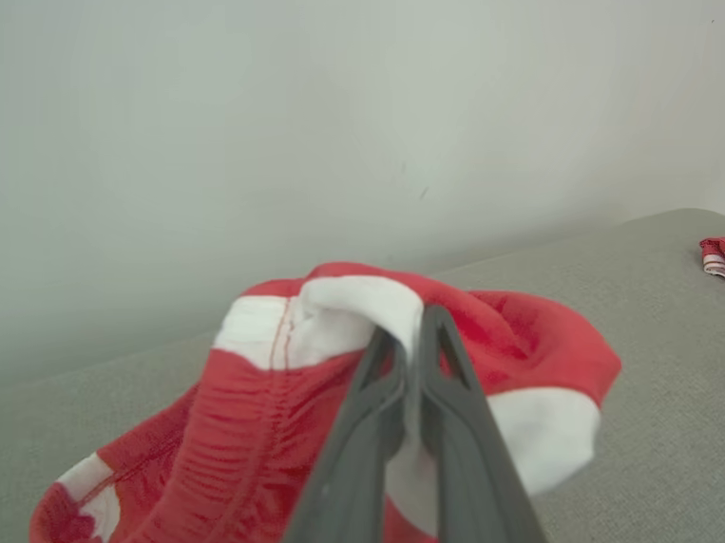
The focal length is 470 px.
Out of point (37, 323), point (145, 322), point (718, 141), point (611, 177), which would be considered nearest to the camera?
point (37, 323)

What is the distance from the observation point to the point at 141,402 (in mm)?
302

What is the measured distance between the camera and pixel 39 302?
370 mm

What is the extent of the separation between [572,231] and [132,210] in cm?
51.7

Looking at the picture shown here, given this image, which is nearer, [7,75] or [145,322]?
[7,75]

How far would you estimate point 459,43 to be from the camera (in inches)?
14.29

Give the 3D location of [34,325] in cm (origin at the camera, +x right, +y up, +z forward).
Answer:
(-25.5, -4.2, 38.2)

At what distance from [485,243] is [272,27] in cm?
33.8

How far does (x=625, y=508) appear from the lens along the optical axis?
0.826 feet

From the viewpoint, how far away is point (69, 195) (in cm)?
32.8

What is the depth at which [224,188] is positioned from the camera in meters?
0.368

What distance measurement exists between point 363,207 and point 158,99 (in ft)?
0.622

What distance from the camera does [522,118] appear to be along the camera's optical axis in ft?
1.442

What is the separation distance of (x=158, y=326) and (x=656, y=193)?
65.6 cm

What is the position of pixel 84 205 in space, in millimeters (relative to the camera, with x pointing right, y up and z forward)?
(-191, 46, 335)

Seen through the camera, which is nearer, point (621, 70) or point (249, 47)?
point (249, 47)

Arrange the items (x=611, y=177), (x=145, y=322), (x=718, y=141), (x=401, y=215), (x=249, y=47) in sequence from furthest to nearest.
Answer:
(x=718, y=141)
(x=611, y=177)
(x=401, y=215)
(x=145, y=322)
(x=249, y=47)

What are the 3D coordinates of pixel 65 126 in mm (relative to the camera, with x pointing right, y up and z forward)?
(-183, 90, 299)

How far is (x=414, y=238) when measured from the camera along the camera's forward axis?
491 mm

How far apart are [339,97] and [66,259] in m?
0.235

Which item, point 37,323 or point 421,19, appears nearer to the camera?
point 421,19

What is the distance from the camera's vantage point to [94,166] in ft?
1.055

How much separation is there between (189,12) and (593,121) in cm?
40.6
